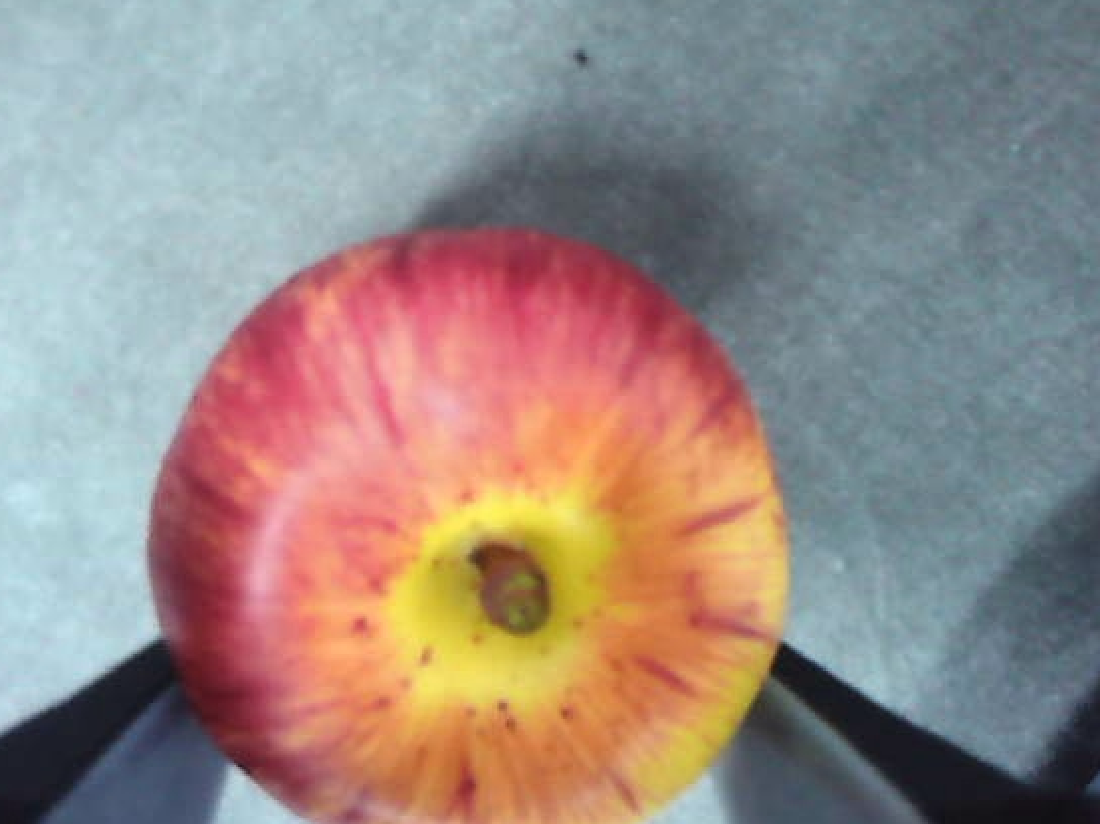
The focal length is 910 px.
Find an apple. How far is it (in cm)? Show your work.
Position in the image: (471, 534)
Opposite edges: (150, 546), (786, 546)
Span in pixels = 786 - 150 = 636 px
Real span: about 6.2 cm
Distance = focal length * real span / span in pixels = 910 * 6.2 / 636 = 8.9 cm
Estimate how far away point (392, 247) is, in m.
0.09
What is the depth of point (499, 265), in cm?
8.2
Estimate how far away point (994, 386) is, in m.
0.14
